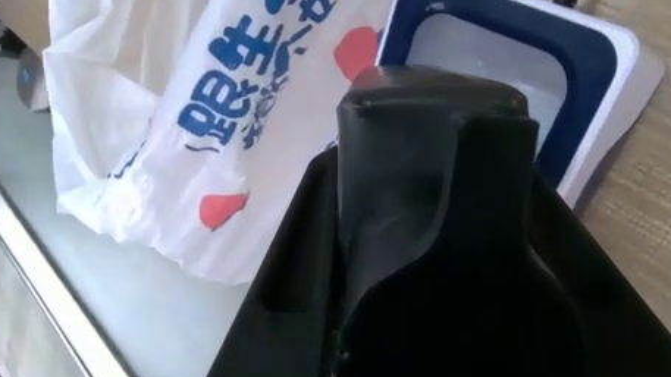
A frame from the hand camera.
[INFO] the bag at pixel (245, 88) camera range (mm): 203
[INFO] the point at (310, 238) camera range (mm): 98
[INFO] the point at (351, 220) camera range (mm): 93
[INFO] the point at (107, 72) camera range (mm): 317
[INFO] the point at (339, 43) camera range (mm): 221
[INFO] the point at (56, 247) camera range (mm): 2035
